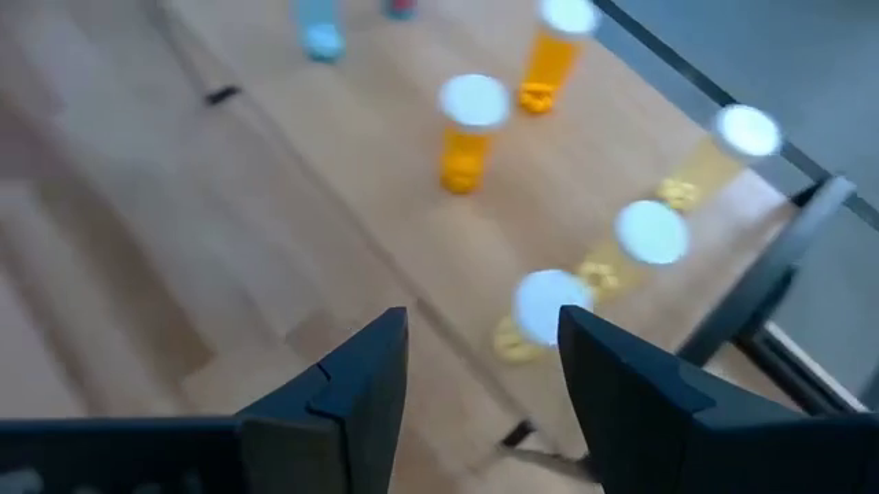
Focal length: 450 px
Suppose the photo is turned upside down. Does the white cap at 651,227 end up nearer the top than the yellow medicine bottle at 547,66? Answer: yes
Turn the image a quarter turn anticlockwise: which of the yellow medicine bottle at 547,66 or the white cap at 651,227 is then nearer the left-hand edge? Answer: the yellow medicine bottle
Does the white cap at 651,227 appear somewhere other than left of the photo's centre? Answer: yes
